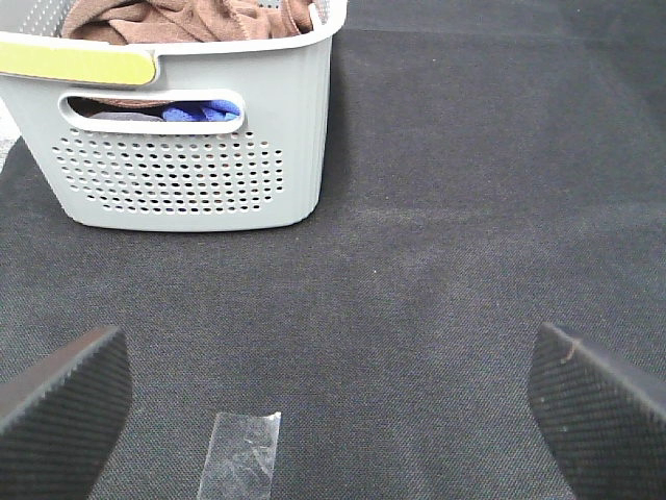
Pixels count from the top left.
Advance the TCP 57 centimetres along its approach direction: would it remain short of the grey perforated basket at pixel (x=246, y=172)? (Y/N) N.
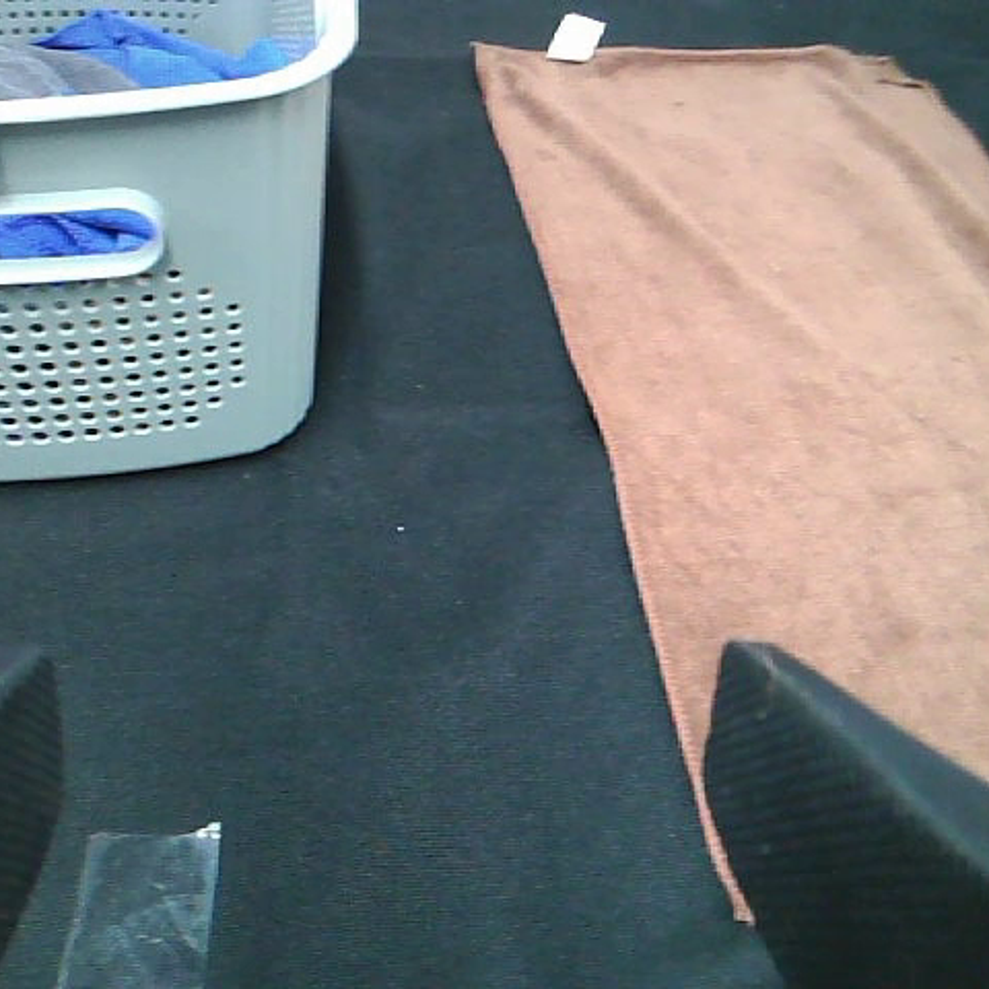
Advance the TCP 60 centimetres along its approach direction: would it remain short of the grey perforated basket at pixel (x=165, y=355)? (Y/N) N.
